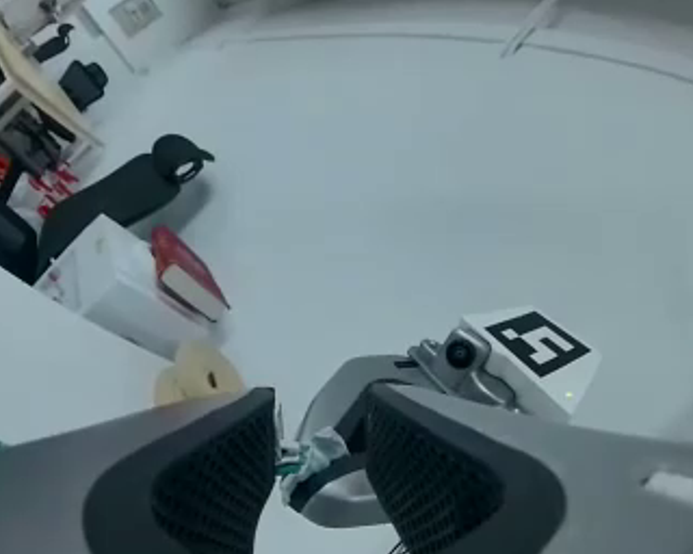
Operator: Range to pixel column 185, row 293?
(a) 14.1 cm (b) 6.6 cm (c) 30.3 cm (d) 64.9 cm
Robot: (d) 64.9 cm
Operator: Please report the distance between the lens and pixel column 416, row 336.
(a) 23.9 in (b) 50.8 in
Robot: (a) 23.9 in
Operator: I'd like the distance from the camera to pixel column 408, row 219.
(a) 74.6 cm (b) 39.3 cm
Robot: (a) 74.6 cm
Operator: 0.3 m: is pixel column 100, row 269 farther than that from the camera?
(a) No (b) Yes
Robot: (b) Yes
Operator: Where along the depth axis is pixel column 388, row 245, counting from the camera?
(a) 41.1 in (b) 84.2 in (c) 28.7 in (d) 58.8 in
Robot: (c) 28.7 in
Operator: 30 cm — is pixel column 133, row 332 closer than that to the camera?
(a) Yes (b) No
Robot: (b) No
